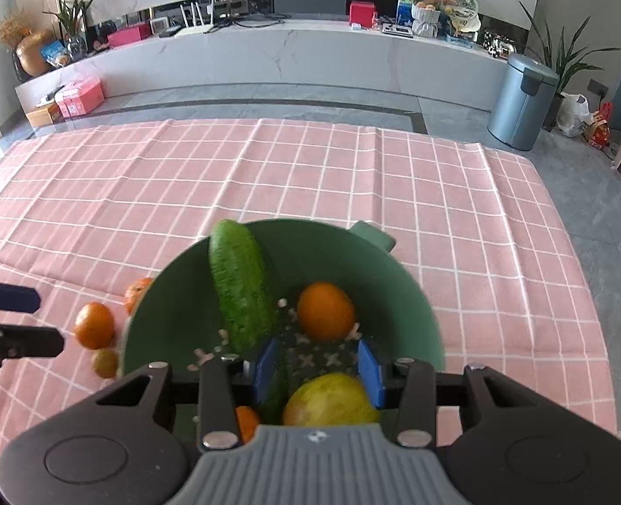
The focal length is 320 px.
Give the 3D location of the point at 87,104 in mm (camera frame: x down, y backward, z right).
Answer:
(-897, -1492, -1335)

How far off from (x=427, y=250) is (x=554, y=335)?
165 mm

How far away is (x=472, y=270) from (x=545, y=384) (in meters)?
0.140

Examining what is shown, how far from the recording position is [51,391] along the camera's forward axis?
22.3cm

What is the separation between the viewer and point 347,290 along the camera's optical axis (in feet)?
0.842

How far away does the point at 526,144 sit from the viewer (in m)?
1.198

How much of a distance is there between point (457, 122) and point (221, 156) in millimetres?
1285

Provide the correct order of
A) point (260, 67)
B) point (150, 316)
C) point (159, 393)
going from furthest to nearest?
point (260, 67) → point (150, 316) → point (159, 393)

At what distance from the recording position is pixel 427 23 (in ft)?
4.129

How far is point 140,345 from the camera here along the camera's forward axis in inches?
7.41

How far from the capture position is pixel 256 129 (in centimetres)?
47.5

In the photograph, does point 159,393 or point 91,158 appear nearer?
point 159,393

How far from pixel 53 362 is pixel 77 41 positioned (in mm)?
2284

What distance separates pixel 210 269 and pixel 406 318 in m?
0.145

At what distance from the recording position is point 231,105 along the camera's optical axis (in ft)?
4.595

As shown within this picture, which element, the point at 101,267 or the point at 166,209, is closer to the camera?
the point at 101,267

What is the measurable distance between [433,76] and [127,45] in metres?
1.716

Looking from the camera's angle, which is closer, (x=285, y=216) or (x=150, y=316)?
(x=150, y=316)

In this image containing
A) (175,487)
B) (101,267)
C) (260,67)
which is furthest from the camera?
(260,67)

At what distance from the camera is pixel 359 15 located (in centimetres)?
130.8

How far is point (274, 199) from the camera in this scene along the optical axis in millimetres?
374

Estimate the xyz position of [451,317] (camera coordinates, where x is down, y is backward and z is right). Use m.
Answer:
(0.059, -0.278, 0.128)

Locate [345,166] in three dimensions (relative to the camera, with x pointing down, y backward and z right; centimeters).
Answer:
(-11.0, -41.4, 4.4)
